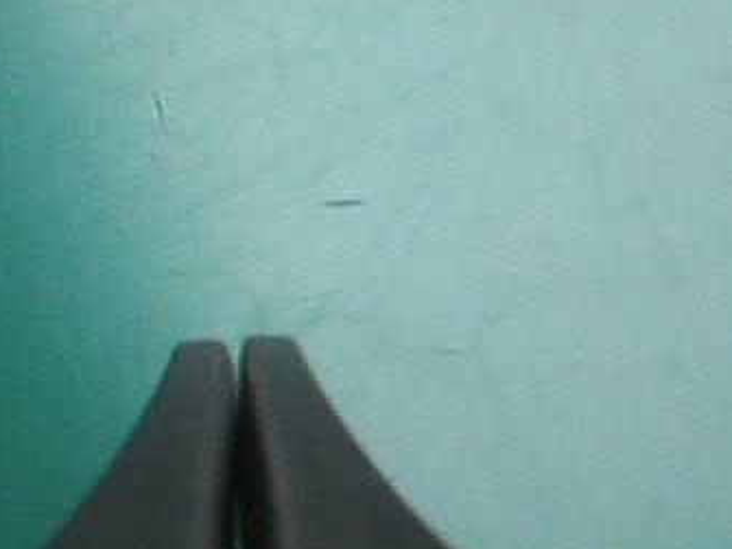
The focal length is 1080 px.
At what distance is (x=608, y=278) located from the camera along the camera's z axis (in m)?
0.247

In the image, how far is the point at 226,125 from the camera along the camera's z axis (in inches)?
9.75

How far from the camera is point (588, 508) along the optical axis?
0.236m

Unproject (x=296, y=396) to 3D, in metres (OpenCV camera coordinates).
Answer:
(-0.007, 0.011, 0.103)

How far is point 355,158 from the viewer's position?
24.9 cm

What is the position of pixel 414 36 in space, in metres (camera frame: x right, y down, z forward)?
(0.012, -0.057, 0.256)

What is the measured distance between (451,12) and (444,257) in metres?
0.060

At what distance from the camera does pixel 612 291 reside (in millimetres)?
246

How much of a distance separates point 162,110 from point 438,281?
2.91 inches

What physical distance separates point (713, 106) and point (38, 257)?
0.158 metres

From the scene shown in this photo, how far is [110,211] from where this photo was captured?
0.241m

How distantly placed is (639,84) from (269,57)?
0.086 m

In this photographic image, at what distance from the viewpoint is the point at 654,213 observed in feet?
0.826

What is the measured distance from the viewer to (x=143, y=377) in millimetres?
235

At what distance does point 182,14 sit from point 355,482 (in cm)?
18.5

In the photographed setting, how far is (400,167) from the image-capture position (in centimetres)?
24.9

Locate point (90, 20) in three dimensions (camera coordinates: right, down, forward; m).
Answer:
(-0.066, -0.060, 0.249)

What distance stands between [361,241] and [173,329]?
0.151ft
